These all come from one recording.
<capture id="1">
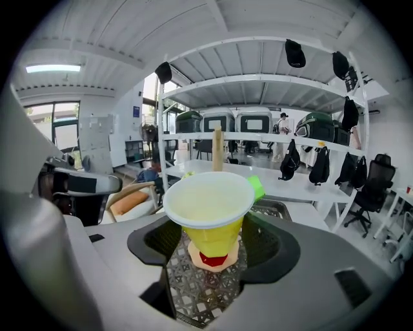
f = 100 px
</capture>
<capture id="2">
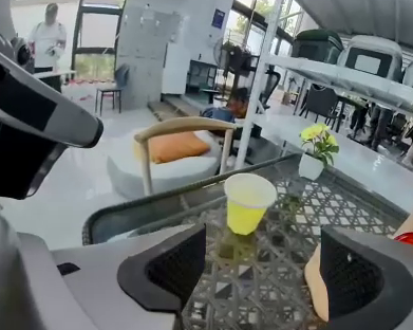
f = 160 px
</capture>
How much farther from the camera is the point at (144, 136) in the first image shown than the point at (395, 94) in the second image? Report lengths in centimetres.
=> 318.4 centimeters
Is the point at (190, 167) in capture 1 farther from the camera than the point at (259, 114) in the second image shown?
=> yes
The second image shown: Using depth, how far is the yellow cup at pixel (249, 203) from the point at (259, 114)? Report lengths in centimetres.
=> 88.3 centimeters
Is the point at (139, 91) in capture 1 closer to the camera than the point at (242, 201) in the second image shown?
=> no
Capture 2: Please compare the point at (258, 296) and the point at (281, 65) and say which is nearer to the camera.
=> the point at (258, 296)
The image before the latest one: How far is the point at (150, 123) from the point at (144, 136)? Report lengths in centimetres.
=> 83.2 centimeters
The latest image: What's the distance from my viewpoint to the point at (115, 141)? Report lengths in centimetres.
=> 135.5 centimeters
